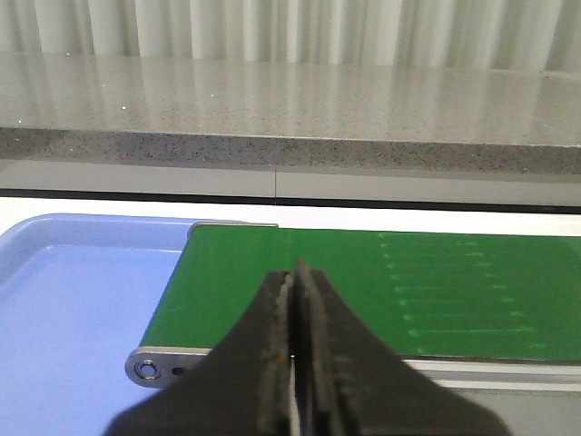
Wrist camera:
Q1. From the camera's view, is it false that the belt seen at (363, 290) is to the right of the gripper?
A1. no

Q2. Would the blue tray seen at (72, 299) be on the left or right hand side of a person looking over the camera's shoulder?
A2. left

